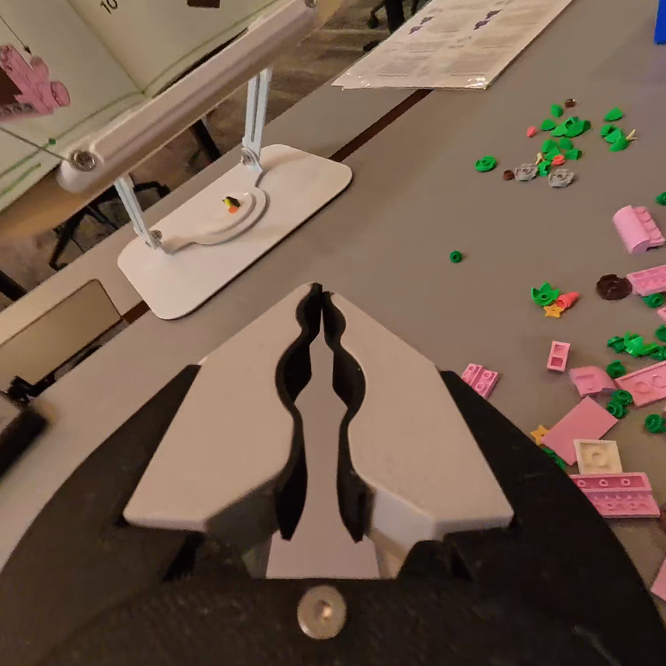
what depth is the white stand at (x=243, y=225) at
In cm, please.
38.3 cm.
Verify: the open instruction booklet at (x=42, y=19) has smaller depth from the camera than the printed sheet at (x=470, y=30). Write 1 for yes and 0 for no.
1
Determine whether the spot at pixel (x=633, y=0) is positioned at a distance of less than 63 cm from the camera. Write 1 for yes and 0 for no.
1
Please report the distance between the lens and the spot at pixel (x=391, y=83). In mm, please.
482 mm.
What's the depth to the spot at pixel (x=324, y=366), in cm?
26.6 cm.
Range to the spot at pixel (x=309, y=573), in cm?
19.5 cm.
